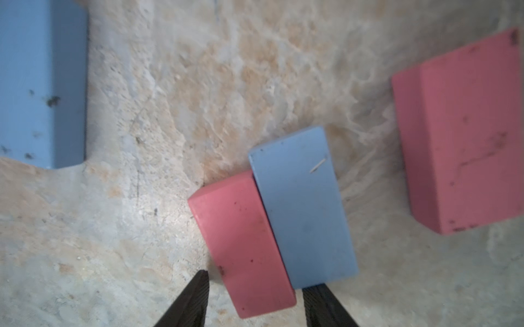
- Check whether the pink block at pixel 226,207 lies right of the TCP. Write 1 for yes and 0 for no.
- 0
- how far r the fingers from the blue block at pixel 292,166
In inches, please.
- It's 2.4 inches.
